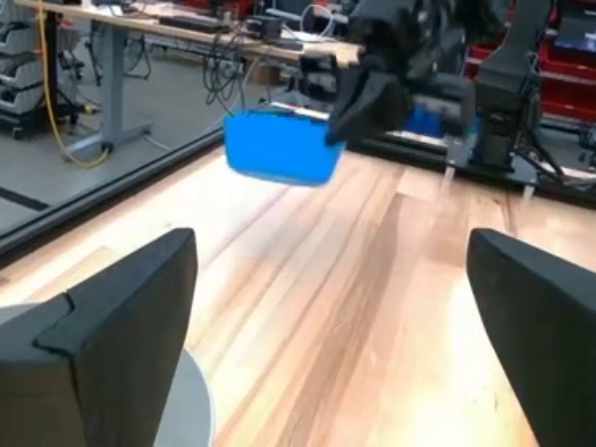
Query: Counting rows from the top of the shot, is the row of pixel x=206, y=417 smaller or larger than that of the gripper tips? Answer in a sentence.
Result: The row number is larger for pixel x=206, y=417.
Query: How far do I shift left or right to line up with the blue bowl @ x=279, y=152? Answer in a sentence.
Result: To line the gripper up with the blue bowl @ x=279, y=152, it needs to move 2.0 cm left.
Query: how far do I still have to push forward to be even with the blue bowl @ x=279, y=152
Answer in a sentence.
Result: The gripper's remaining advance to be level with the blue bowl @ x=279, y=152 is 33.8 cm.
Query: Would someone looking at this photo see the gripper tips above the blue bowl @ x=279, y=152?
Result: No.
